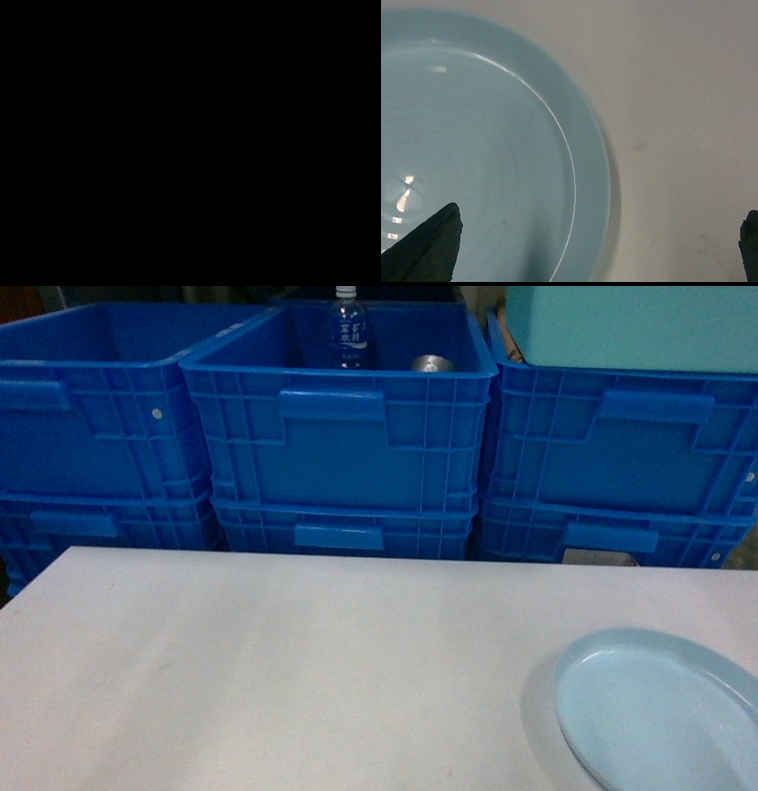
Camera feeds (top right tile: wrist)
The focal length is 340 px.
- Estimate the straight-line distance from the gripper tips to the blue tray at 439,174.
[a] 0.257 m
[b] 0.095 m
[c] 0.057 m
[d] 0.156 m
- b
